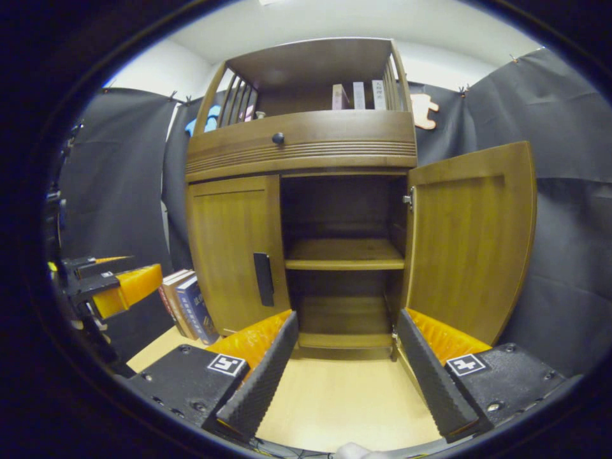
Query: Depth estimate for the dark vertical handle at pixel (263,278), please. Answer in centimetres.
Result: 42.0 cm, roughly.
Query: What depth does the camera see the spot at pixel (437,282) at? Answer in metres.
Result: Its depth is about 0.255 m.
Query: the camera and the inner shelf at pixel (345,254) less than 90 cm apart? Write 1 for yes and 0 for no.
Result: 1
